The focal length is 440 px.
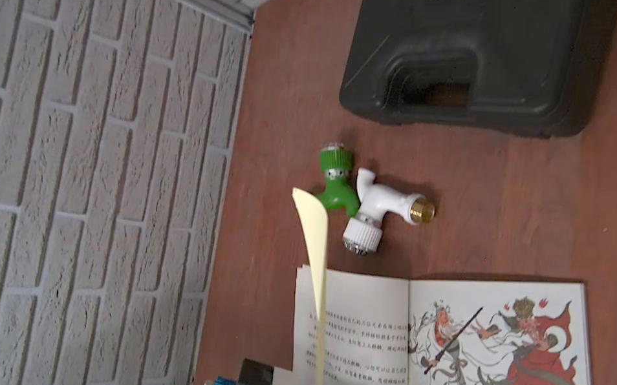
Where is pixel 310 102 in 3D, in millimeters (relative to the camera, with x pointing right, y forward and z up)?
(3, 637, 122)

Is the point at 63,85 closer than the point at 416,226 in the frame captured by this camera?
No

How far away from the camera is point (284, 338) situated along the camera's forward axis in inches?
23.26

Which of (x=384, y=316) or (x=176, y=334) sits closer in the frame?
(x=384, y=316)

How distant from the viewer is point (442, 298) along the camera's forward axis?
15.61 inches

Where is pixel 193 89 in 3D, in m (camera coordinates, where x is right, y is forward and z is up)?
(-0.220, 0.845, 0.184)

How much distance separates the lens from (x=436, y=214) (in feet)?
1.38

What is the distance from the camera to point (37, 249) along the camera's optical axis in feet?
2.29

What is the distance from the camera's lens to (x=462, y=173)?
406 millimetres

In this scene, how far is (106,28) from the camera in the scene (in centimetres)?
75.2

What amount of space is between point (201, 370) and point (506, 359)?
585mm

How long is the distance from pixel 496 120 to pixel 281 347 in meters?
0.41

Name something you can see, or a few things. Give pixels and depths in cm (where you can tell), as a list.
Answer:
- open picture book (494,338): 35.2 cm
- green tap (336,181): 51.2 cm
- pale yellow sticky note (312,245)
- white tap (383,205): 45.1 cm

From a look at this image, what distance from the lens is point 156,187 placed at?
80.8 cm

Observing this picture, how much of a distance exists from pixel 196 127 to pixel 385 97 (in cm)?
52.4

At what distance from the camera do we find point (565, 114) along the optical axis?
298 mm

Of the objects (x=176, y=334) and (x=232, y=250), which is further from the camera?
(x=176, y=334)

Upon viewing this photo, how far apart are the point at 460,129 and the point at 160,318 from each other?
0.65 metres
